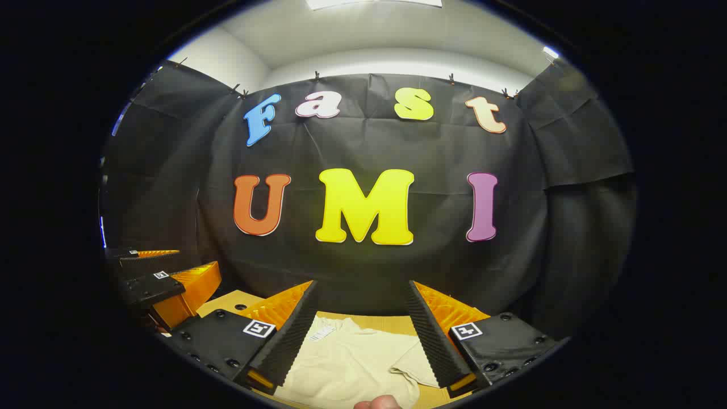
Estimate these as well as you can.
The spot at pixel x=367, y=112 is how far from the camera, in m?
0.736m

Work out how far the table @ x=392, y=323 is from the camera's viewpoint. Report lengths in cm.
54.1cm

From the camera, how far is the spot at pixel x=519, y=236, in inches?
22.9in

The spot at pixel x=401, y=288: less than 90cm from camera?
yes

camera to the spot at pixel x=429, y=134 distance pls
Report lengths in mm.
692mm

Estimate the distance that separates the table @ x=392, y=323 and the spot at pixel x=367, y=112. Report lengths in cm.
100.5cm

